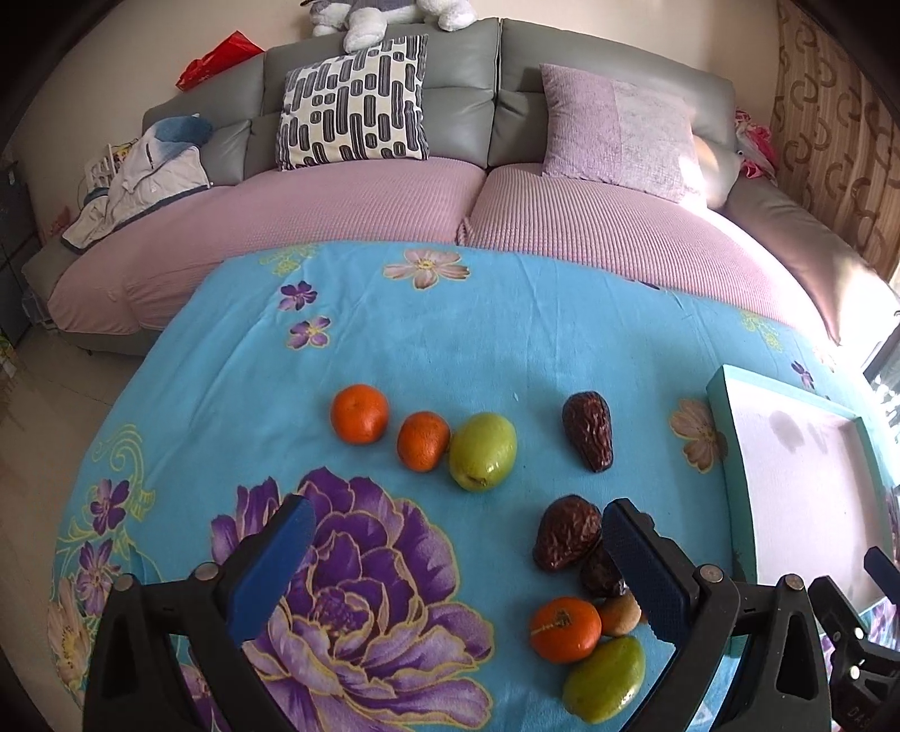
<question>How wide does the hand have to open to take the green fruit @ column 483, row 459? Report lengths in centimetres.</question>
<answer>Something like 4.1 cm.</answer>
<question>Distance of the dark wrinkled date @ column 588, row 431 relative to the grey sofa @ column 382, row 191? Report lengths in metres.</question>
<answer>Just about 0.533 m.</answer>
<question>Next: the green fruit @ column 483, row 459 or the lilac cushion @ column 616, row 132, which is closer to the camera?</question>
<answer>Going with the green fruit.</answer>
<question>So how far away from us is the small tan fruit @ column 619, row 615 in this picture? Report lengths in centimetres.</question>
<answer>13.7 cm or so.</answer>
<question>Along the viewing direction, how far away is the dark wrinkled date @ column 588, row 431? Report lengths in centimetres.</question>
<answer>About 20.9 cm from the camera.</answer>
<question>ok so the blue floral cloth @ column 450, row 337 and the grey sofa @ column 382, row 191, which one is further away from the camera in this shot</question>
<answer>The farther one is the grey sofa.</answer>
